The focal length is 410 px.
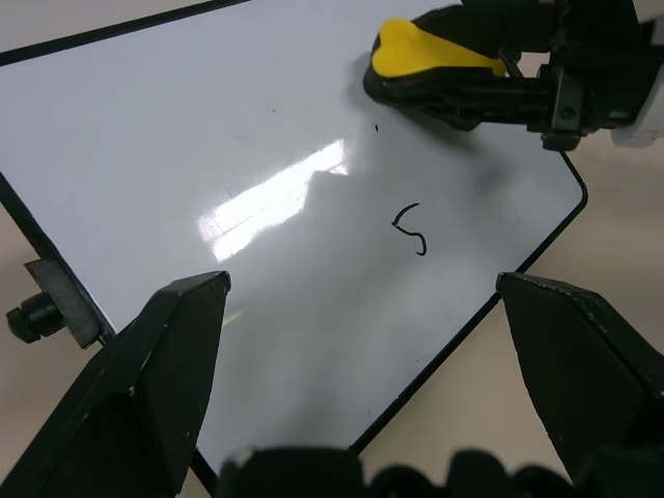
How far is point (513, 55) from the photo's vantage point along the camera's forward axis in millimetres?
198

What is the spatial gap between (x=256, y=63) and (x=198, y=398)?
14.4cm

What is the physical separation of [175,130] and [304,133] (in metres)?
0.05

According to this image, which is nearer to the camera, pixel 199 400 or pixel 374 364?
pixel 199 400

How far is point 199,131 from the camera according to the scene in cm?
15.5

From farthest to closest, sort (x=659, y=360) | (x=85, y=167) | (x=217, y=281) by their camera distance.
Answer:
(x=85, y=167) > (x=217, y=281) > (x=659, y=360)

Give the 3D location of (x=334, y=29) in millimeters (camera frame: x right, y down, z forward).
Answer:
(1, -108, 198)

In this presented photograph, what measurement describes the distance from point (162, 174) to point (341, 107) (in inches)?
3.51

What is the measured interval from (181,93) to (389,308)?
0.12 m

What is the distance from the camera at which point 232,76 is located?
167 millimetres

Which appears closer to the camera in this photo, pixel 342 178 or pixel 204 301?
pixel 204 301

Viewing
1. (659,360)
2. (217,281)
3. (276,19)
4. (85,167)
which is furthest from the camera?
(276,19)

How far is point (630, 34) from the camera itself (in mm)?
159

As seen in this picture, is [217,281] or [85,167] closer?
[217,281]

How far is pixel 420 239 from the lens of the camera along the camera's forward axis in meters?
0.19

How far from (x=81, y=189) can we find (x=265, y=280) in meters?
0.07

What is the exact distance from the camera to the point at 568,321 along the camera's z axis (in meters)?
0.08

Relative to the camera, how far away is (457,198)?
209 mm

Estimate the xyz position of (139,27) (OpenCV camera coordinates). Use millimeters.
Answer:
(-73, -85, 153)

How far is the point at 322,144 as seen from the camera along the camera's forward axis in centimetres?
18.1

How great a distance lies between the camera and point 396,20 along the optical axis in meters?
0.19

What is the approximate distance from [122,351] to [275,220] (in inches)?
4.06

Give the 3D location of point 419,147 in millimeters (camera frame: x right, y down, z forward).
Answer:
(44, -52, 206)
